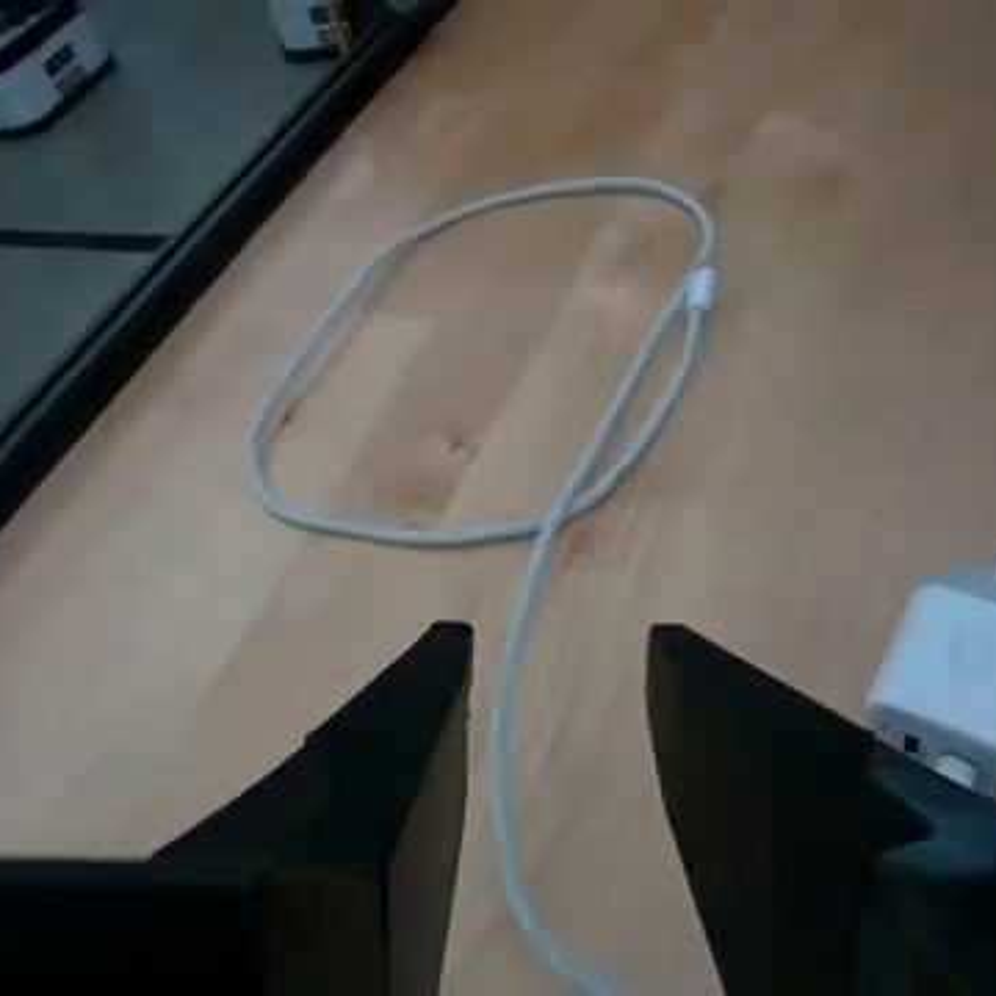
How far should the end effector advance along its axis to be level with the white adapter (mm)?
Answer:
Approximately 75 millimeters.
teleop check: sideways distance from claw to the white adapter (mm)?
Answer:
Right: 101 millimeters.
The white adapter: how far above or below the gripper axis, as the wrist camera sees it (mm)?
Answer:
Down: 46 millimeters.
